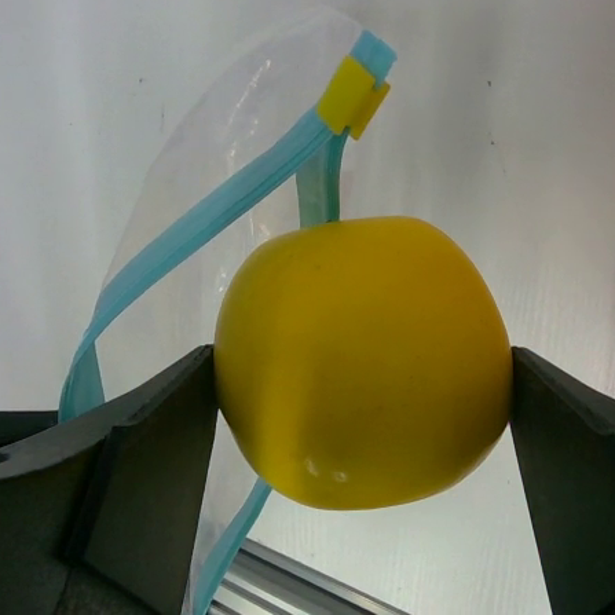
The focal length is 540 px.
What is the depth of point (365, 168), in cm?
30.5
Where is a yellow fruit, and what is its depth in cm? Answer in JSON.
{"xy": [362, 352], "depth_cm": 11.5}
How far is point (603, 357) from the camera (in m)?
0.270
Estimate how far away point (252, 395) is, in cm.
12.0
